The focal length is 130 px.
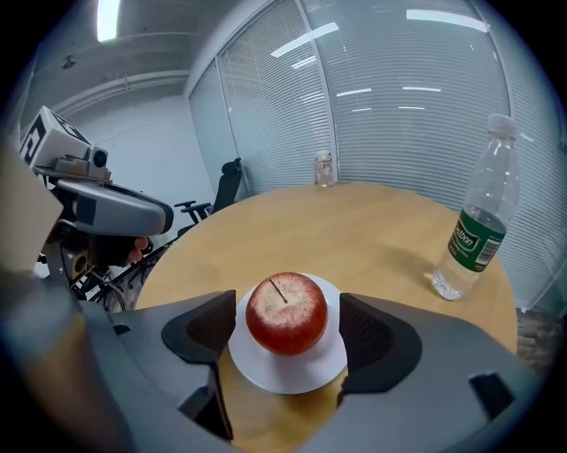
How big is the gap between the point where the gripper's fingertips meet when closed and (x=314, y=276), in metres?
0.10

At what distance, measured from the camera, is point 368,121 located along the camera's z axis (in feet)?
1.77

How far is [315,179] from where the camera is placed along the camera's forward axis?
2.365 feet

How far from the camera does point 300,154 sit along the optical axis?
0.90 m

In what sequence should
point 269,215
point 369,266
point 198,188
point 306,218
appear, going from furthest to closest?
point 198,188 → point 269,215 → point 306,218 → point 369,266

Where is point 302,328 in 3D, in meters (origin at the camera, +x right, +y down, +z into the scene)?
(0.013, 0.076, 0.086)

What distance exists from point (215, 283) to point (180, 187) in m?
2.37

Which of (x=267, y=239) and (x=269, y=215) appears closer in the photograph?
(x=267, y=239)

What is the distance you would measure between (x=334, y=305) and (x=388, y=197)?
1.527 ft

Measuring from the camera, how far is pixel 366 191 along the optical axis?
508 mm

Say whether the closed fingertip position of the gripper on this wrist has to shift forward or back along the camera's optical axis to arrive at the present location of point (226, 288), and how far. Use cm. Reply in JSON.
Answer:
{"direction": "forward", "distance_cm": 10.1}

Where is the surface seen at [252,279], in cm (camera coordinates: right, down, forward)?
(-5.8, 9.1, 22.1)

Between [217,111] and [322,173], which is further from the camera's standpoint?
[217,111]

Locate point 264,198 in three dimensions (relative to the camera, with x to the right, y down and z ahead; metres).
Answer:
(-0.103, -0.141, 0.654)

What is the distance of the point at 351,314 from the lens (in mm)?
65

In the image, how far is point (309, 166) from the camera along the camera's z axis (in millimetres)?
905

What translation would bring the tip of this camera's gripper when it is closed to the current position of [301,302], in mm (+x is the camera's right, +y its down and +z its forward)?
(20, 8, -7)

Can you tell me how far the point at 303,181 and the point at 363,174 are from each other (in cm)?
44.2

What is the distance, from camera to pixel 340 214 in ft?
1.21

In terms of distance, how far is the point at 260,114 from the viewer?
0.91 m

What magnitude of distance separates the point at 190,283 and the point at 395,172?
964 millimetres

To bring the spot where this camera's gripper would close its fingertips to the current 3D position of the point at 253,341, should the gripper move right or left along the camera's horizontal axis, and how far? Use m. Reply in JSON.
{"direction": "left", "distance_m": 0.030}

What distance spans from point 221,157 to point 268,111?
97.9 cm

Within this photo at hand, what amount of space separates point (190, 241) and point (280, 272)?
0.35 meters

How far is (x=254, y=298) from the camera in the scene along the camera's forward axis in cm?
11.0

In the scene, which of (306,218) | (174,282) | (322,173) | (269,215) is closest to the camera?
(174,282)

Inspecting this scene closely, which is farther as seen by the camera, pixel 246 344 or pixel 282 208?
pixel 282 208
